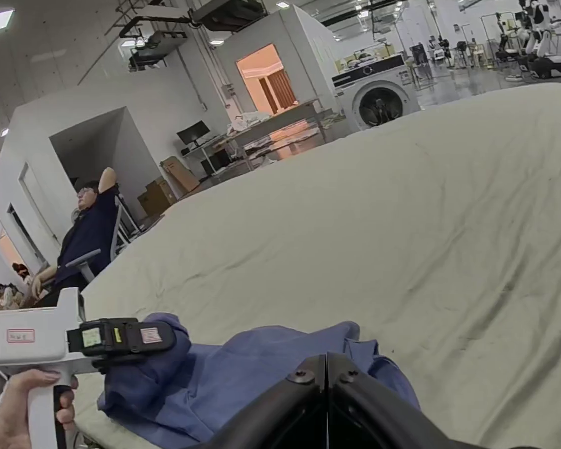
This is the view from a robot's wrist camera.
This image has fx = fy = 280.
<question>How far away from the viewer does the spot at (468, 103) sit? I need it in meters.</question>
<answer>0.807</answer>
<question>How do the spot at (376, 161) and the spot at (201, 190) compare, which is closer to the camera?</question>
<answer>spot at (376, 161)</answer>
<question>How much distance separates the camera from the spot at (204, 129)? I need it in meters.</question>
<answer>6.472</answer>
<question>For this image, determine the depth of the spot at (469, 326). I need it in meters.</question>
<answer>0.205</answer>
